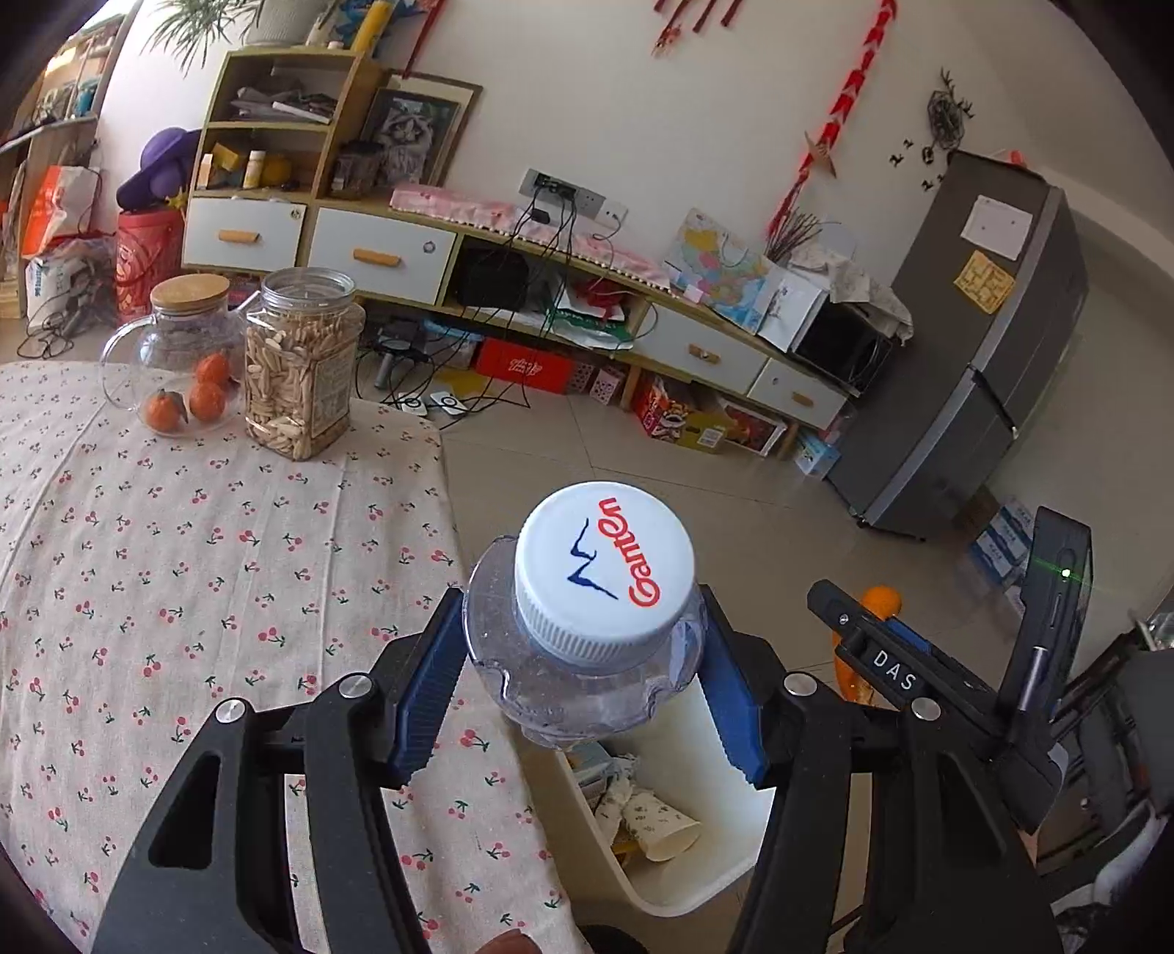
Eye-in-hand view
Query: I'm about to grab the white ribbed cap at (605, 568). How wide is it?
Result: About 3.5 cm
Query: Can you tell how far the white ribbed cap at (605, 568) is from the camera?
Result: About 8.6 cm
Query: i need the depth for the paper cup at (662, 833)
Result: About 38.1 cm
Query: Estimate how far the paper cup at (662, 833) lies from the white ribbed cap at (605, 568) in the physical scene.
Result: About 47.6 cm
